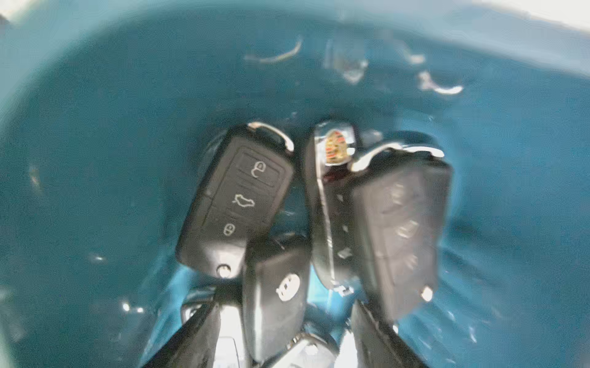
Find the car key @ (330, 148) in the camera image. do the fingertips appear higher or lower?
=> Lower.
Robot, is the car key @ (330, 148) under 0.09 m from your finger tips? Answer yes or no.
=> Yes.
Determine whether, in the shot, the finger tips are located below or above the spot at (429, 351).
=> Above.
